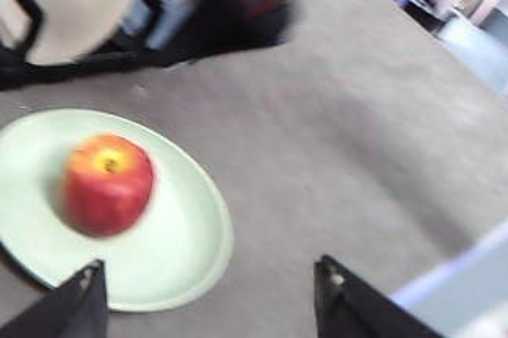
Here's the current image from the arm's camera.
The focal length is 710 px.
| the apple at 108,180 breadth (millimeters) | 64 |
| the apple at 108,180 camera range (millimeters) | 509 |
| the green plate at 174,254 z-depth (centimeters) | 56.7 |
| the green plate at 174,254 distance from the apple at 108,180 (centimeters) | 9.5 |
